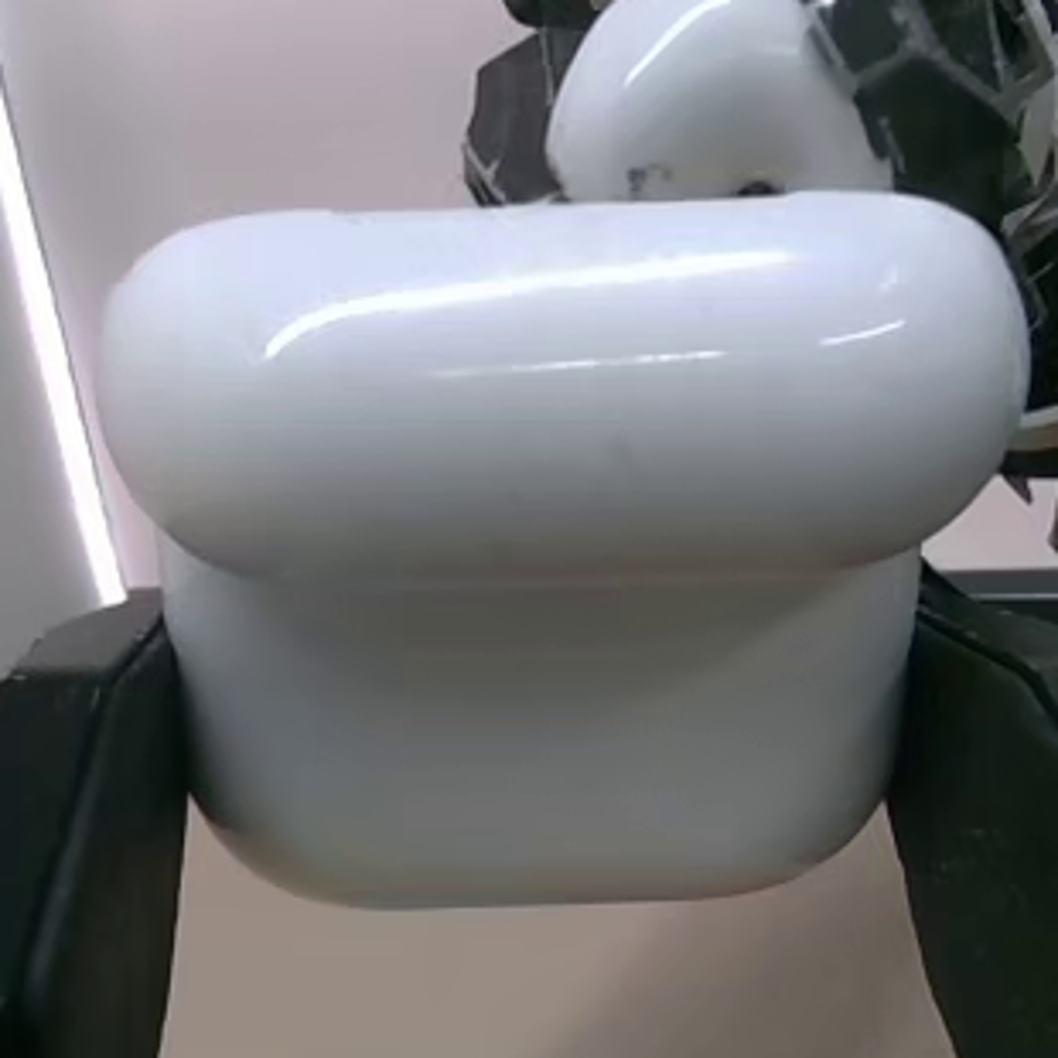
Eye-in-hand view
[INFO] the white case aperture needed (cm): 5
